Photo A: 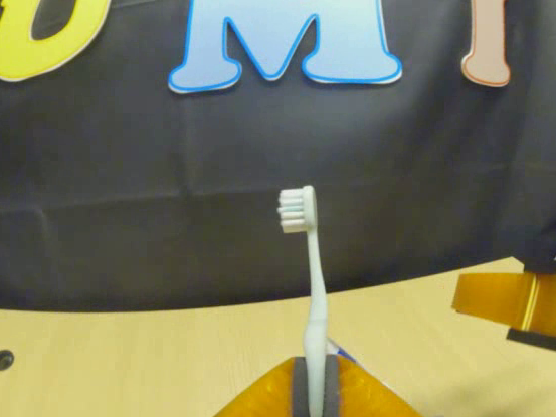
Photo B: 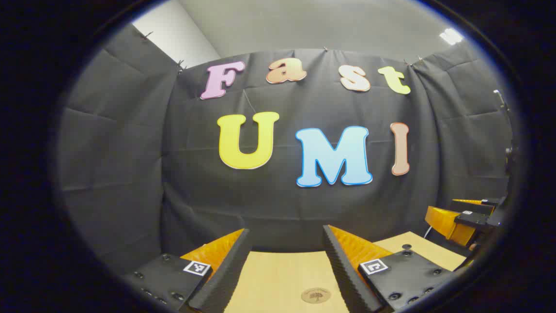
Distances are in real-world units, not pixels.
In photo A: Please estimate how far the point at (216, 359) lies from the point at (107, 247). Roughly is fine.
~14 inches.

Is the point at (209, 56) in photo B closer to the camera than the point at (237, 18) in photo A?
No.

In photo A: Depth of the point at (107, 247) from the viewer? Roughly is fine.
~24 inches.

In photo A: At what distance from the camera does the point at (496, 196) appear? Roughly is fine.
~28 inches.

